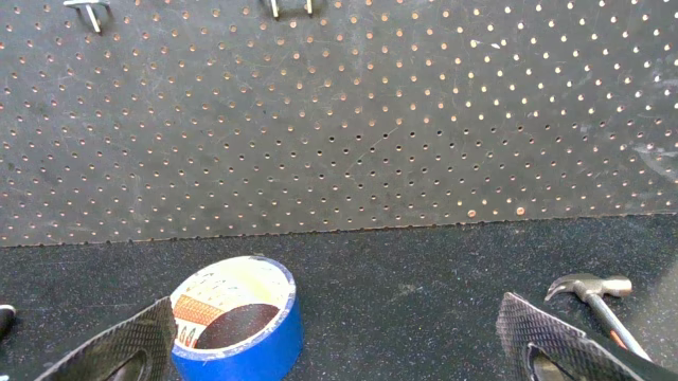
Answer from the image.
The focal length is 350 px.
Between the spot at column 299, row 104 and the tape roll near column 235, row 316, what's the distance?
192 millimetres
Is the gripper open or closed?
It is open.
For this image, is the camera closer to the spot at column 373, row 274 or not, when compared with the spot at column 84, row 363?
Nope
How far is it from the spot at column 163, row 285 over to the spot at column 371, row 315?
196 millimetres
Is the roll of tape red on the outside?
No, the outside of the roll of tape is blue.
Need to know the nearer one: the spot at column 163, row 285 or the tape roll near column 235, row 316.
The tape roll near column 235, row 316
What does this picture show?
A gripper's two fingers are over a dark speckled surface with a blue roll of tape and a hammer on it, in front of a dark pegboard with a few metal hooks.
